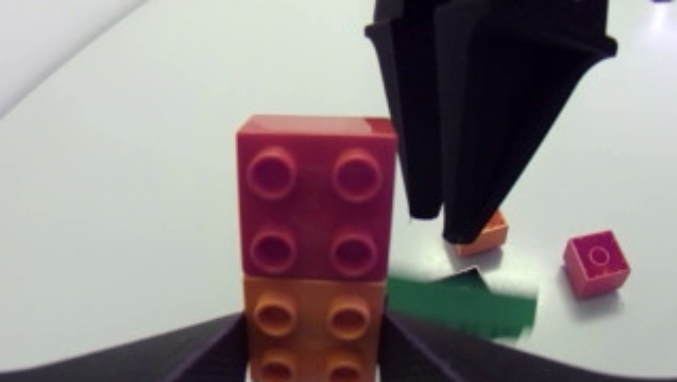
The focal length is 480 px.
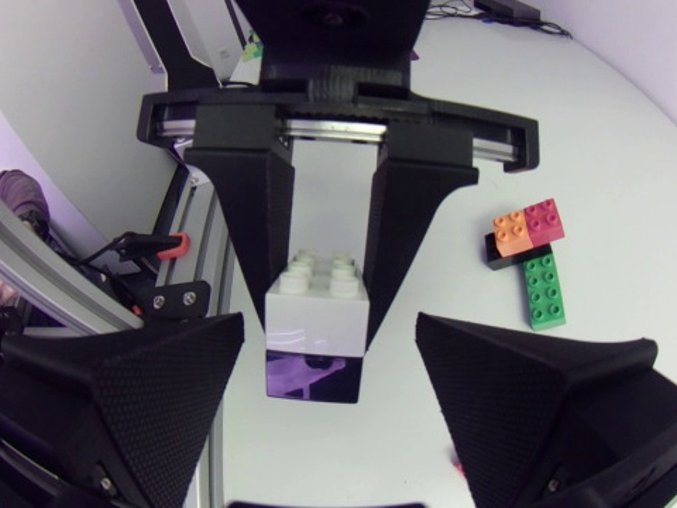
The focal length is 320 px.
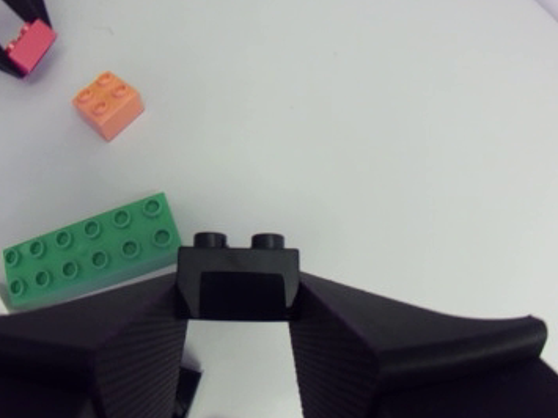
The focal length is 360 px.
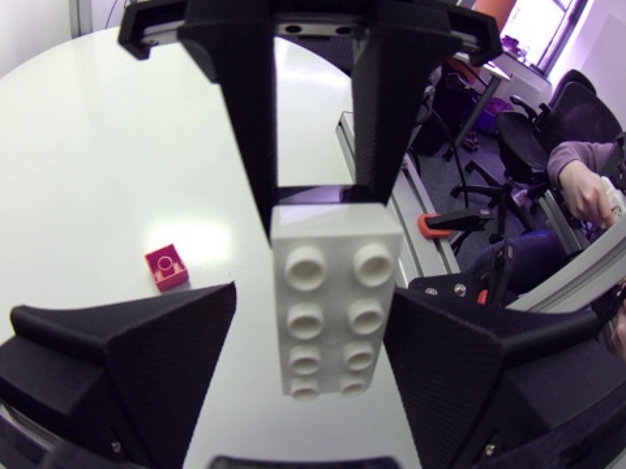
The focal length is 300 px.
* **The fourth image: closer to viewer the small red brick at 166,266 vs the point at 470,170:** small red brick at 166,266
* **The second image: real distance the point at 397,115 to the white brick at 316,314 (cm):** 6.8
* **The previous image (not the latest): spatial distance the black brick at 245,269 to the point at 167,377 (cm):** 3.7
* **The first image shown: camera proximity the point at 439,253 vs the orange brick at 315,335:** orange brick at 315,335
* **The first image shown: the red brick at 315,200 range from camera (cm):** 9.7
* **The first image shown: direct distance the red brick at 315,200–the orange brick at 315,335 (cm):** 3.1
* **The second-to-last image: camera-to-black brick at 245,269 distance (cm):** 9.8
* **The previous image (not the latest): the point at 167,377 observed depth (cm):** 8.1
